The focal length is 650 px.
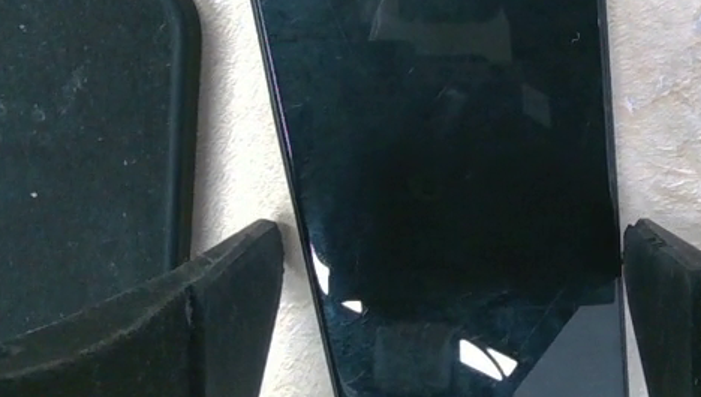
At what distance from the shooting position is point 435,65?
0.439 ft

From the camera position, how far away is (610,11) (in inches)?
5.13

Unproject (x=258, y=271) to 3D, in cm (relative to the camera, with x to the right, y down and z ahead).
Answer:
(-1.8, 1.4, 13.5)

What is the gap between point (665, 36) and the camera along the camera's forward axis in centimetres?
13.1

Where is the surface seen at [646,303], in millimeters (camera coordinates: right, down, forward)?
(60, 21, 125)

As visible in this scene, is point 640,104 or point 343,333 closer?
point 640,104

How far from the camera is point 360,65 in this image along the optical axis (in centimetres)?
13.6

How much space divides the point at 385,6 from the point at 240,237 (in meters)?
0.055

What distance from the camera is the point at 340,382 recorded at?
0.540ft

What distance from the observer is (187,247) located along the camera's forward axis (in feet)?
0.523

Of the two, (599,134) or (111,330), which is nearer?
(111,330)

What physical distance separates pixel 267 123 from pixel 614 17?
0.261ft

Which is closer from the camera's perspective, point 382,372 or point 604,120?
point 604,120

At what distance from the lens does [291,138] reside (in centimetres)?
14.4

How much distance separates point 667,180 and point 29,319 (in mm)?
155

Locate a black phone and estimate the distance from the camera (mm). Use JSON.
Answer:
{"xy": [444, 170], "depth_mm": 142}

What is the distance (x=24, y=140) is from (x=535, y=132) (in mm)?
111

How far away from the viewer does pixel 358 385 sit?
0.538 ft
